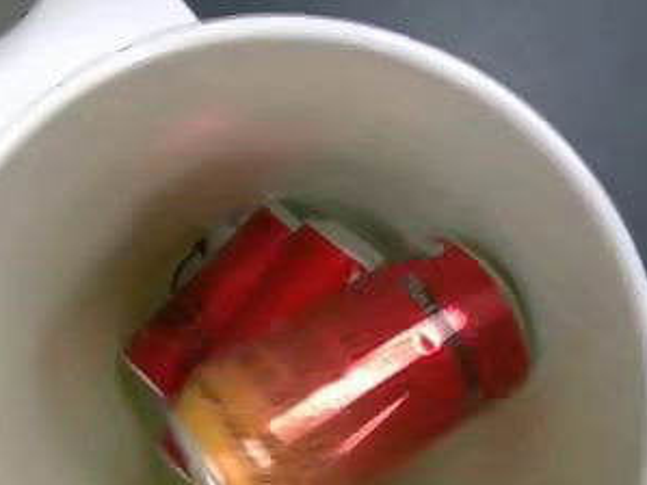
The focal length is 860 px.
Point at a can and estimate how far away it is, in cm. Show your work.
Location: (195, 317)
Opposite edges: (142, 379), (280, 206)
Apparent size = sqrt((280 - 142)**2 + (379 - 206)**2) = 221 px
Real size ~ 10.5 cm
Distance = focal length * real size / apparent size = 860 * 10.5 / 221 = 40.9 cm
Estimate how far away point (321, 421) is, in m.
0.297
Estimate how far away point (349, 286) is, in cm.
32.0
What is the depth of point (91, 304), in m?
0.353
